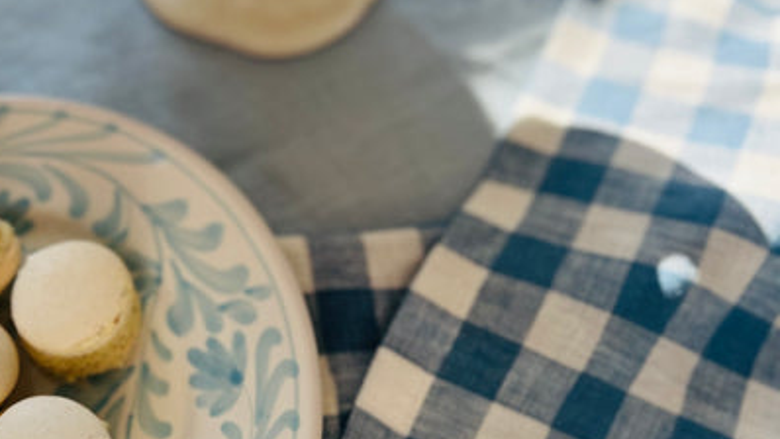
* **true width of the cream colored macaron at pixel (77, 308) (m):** 0.04
